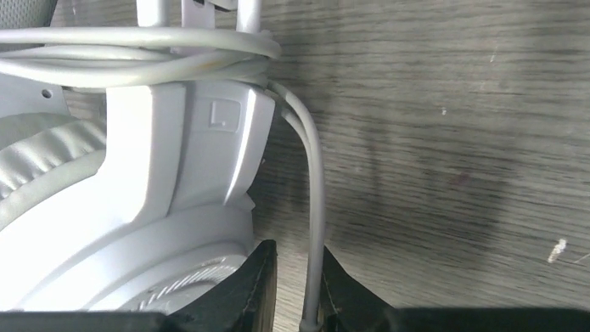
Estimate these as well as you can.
The z-distance from the camera to the ear cup at <45, 157> is 0.103 m.
To be in line with the ear cup at <45, 157>, the fingertips should slide 0.069 m left.
